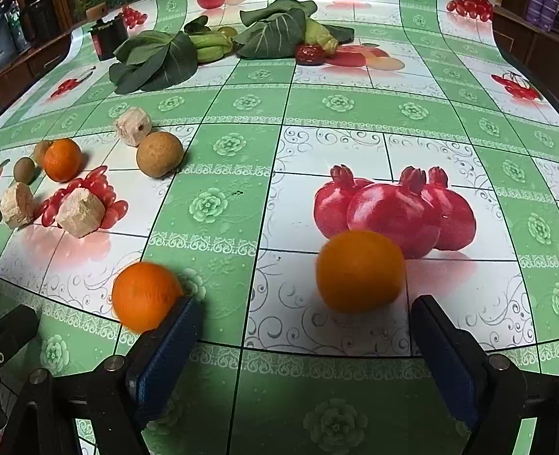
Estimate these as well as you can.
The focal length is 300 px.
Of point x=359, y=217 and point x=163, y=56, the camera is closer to point x=359, y=217.
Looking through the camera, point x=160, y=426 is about 9 cm away.
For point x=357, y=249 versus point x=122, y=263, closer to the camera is point x=357, y=249.
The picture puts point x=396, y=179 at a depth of 16 cm.
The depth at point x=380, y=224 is 14 cm.
